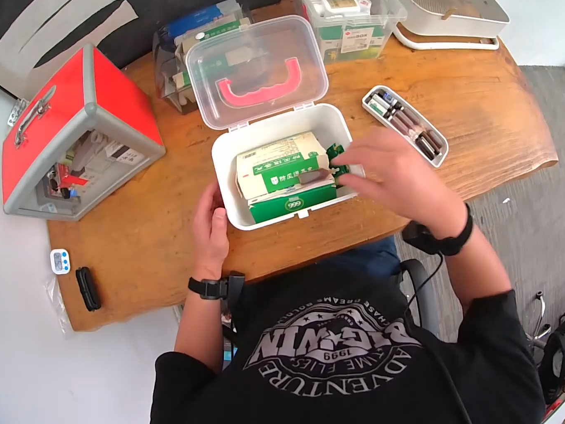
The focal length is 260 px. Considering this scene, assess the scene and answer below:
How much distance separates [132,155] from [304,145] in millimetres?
341

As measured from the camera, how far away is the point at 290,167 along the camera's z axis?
1.282 ft

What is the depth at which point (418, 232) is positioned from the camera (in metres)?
0.324

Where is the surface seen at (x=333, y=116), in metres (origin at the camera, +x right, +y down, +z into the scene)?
(0.082, -0.153, 0.385)

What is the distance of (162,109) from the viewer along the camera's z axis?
51.5 centimetres

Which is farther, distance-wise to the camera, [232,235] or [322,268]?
[322,268]

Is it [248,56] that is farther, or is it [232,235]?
[232,235]

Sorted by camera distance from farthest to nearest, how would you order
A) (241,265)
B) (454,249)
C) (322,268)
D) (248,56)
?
(322,268) > (241,265) > (248,56) > (454,249)

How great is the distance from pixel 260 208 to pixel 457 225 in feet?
0.943

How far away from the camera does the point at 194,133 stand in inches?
19.72

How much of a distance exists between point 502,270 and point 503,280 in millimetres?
18

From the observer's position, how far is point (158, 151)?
0.472 m

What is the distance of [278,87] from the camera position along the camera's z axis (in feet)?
1.332

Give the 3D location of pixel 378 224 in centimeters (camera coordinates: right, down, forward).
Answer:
(18.5, 2.7, 46.9)

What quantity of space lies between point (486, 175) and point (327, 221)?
408 mm

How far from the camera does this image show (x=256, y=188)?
0.401 metres

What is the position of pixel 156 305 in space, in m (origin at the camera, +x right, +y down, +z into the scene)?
(-0.276, 0.210, 0.486)

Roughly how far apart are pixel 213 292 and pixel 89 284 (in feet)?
1.170

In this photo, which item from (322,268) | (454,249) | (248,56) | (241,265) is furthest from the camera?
(322,268)

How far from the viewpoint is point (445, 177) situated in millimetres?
463

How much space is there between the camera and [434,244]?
1.009ft

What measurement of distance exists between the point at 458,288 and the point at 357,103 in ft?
1.350
